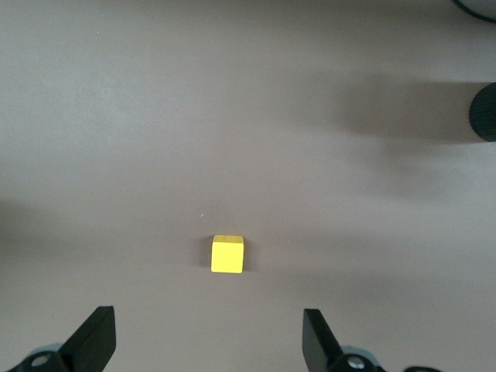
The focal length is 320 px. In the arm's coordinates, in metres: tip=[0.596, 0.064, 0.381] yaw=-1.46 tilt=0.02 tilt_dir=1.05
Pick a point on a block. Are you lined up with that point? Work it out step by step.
Block: pixel (227, 253)
Spot straight below the gripper: (228, 212)
Error right in the image ≈ -0.001 m
Error up in the image ≈ -0.057 m
Image right, in the arm's axes = (cos(yaw), sin(yaw)) = (cos(-1.46), sin(-1.46)) = (0.111, -0.994)
Image up, in the arm's axes = (-sin(yaw), cos(yaw)) = (0.994, 0.111)
Move = error right * image right + error up * image up = -0.001 * (0.111, -0.994) + (-0.057) * (0.994, 0.111) = (-0.057, -0.005) m
New position = tip + move = (0.596, 0.064) + (-0.057, -0.005) = (0.539, 0.059) m
Distance to move = sqrt((-0.057)^2 + (-0.005)^2) = 0.057 m
Lined up (within 0.02 m)? 0.057 >= 0.02, so no
